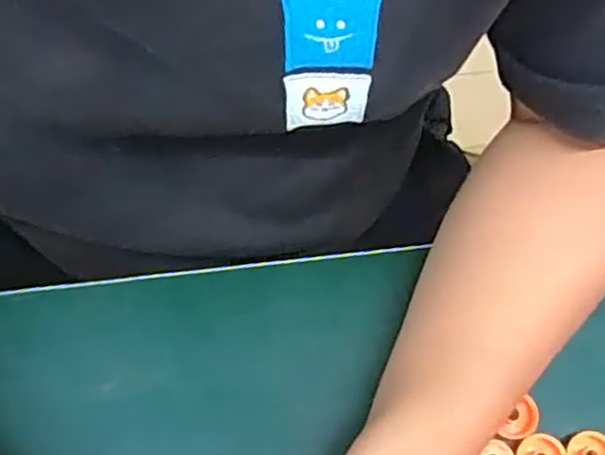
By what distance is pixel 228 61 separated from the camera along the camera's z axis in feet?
0.94

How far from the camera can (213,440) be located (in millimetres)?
341

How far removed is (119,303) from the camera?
1.209 feet

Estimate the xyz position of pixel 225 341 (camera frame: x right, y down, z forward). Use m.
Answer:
(-0.041, 0.062, 0.363)

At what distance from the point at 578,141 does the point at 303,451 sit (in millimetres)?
203

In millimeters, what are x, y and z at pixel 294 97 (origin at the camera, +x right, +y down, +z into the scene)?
(-3, -54, 310)

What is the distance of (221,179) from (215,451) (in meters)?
0.14

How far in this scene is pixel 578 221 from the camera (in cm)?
31.7

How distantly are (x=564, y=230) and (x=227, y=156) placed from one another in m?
0.16

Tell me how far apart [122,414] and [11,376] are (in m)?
0.06

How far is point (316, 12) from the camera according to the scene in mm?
269

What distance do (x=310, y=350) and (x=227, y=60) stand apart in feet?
0.52

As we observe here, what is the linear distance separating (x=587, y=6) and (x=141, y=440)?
279 mm

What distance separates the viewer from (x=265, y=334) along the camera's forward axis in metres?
0.37

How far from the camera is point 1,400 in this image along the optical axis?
1.111 ft

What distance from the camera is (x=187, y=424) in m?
0.34

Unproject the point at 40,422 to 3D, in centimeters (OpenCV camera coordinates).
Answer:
(-13.2, 9.9, 33.8)

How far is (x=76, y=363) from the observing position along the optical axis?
1.162 ft
